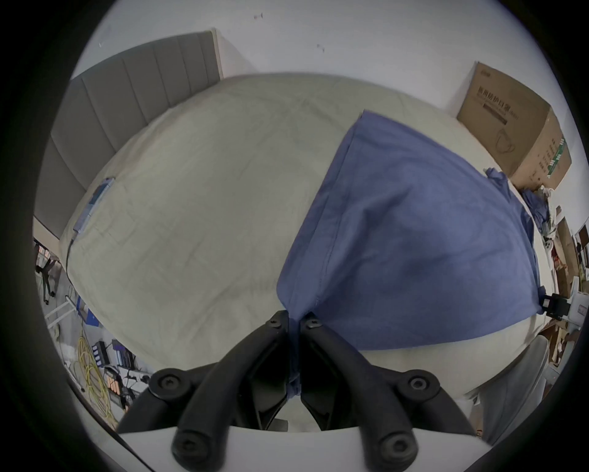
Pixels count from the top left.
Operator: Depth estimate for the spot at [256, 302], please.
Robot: 130 millimeters.
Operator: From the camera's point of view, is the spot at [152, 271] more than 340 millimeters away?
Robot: No.
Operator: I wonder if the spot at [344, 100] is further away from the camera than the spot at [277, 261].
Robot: Yes.
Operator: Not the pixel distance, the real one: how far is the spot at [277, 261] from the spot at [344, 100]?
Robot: 491 millimeters.
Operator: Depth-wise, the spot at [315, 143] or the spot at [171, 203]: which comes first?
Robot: The spot at [171, 203].
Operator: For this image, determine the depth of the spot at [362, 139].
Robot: 254 millimeters.
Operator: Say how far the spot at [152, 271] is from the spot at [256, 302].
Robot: 119 millimeters.
